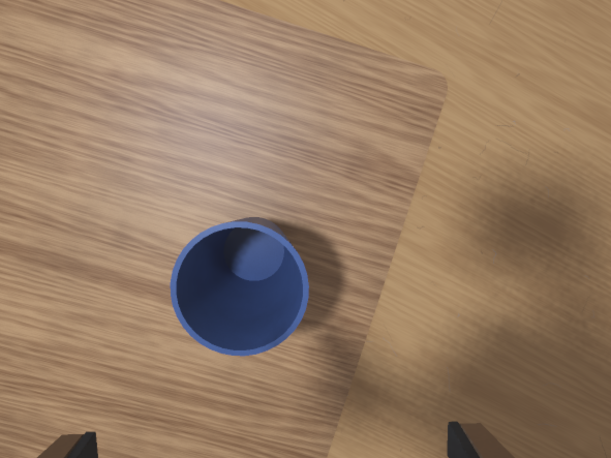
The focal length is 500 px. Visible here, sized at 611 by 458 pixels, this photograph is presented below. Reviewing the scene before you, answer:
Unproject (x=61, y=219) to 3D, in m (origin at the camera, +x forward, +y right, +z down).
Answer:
(0.356, -0.175, -0.007)

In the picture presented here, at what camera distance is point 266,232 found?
0.251 m

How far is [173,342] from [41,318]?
97mm

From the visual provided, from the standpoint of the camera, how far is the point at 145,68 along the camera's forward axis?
0.343m

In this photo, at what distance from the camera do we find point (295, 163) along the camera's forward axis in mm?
356

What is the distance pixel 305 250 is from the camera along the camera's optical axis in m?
0.365

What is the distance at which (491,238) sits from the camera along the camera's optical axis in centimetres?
37.0

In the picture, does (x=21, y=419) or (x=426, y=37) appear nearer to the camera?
(x=426, y=37)

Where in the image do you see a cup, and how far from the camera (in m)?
[240, 287], 0.344 m

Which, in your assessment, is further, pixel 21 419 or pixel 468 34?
pixel 21 419

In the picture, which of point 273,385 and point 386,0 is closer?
point 386,0

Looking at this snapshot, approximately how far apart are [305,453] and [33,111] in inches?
12.63

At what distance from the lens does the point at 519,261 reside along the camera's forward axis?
373 millimetres

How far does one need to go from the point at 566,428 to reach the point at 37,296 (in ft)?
1.366

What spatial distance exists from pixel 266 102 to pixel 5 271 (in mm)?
224

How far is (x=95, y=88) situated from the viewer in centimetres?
34.4

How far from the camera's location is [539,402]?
39.0 centimetres

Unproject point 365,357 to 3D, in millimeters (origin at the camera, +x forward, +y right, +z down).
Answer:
(380, 46, 98)
